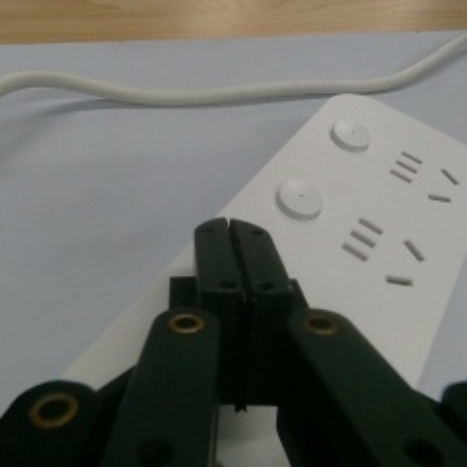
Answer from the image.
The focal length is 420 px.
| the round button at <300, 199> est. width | 0.014 metres |
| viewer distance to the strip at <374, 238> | 0.129 metres |
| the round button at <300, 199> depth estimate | 0.132 metres |
